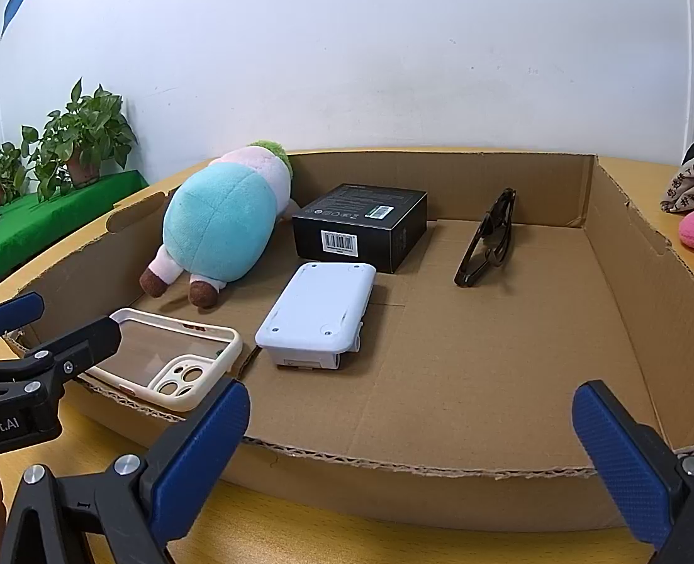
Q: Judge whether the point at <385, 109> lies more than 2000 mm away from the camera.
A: no
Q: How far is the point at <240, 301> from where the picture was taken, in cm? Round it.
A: around 32 cm
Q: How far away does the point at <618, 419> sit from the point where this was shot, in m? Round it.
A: around 0.07 m
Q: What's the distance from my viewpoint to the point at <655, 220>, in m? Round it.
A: around 0.39 m
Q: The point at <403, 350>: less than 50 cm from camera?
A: yes
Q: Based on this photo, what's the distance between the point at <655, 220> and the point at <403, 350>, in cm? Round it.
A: around 42 cm
